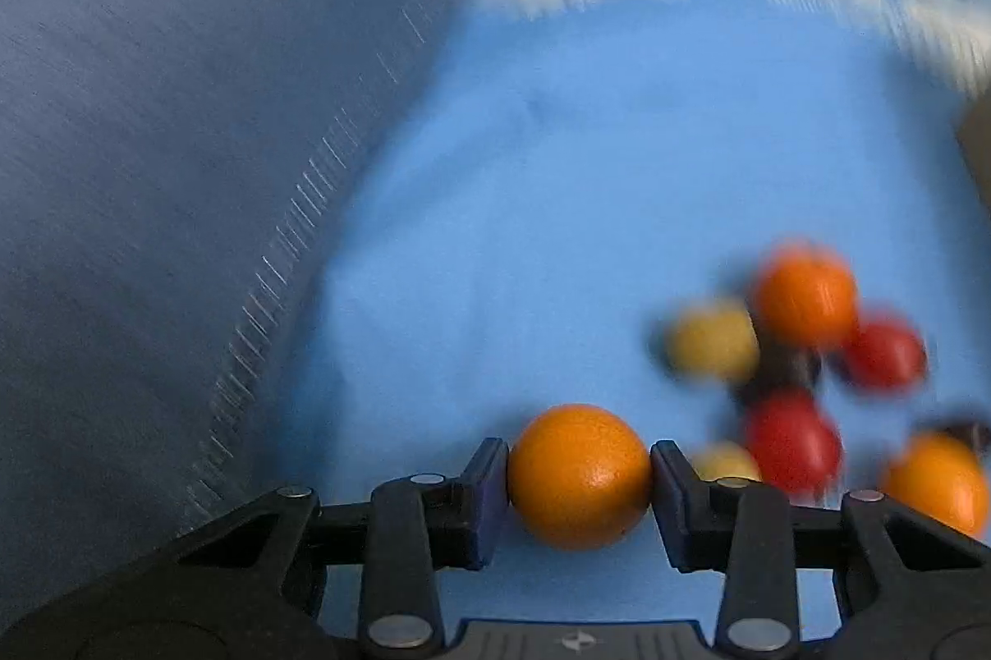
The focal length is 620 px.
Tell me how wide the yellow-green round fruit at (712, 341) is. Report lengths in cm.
3.0 cm
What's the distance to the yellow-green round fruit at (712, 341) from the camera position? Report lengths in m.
0.196 m
